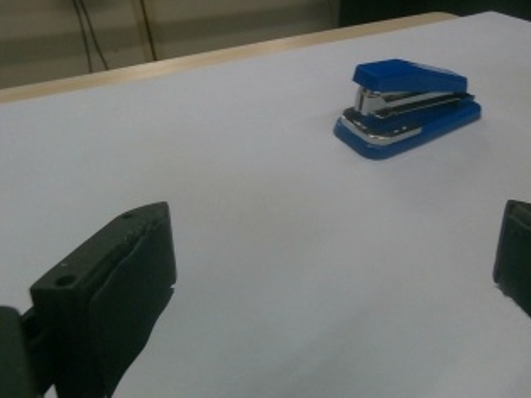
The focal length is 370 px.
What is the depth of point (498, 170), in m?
0.270
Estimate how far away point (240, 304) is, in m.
0.181
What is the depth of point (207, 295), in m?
0.184
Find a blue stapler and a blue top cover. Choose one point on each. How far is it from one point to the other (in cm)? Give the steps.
Blue stapler: at (413, 105), depth: about 29.0 cm
Blue top cover: at (394, 75), depth: about 25.9 cm
Difference across the image: about 2.7 cm
Depth difference = 29.0 - 25.9 = 3.1 cm
Straight-line distance = sqrt(difference across the image^2 + depth difference^2) = sqrt(2.7^2 + 3.1^2) = 4.1 cm
